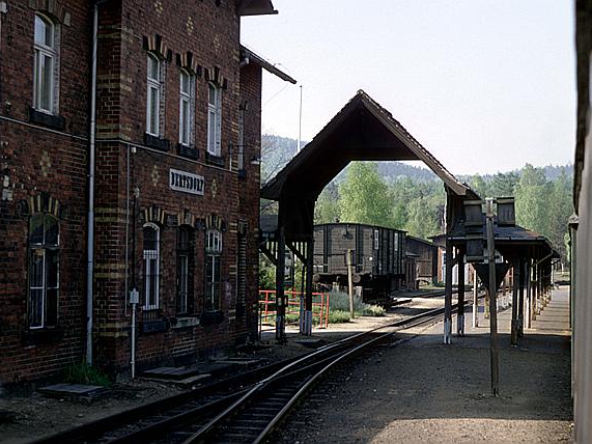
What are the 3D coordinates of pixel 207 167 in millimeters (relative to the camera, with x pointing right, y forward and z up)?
(-1834, 17990, 1133)

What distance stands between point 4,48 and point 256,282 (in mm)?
12141

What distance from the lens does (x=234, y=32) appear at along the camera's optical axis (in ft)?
63.5

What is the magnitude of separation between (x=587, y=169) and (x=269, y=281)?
35.7 metres

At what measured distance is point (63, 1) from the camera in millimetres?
13442

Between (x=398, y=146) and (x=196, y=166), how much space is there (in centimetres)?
772

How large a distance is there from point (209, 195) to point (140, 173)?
318cm

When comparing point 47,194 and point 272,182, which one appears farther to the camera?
point 272,182

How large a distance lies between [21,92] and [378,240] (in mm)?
34089

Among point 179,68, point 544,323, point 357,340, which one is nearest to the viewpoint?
point 179,68

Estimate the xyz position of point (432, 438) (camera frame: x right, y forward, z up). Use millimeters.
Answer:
(1669, 10556, -2637)

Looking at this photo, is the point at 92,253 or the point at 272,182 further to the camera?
the point at 272,182

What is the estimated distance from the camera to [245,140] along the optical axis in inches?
880

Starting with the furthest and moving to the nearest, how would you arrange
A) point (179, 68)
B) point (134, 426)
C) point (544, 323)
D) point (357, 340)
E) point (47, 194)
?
point (544, 323) > point (357, 340) > point (179, 68) > point (47, 194) > point (134, 426)

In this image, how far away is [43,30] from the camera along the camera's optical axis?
1310 centimetres

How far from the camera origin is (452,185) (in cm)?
2132

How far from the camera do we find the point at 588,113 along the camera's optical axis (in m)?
3.88

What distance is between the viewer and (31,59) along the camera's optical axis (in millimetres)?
12534

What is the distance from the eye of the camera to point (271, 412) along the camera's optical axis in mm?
12147

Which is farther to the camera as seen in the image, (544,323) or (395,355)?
(544,323)

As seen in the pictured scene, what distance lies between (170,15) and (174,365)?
6575 millimetres

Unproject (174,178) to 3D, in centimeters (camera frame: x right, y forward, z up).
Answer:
(-229, 1630, 81)

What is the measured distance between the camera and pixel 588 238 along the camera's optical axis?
4.20 meters
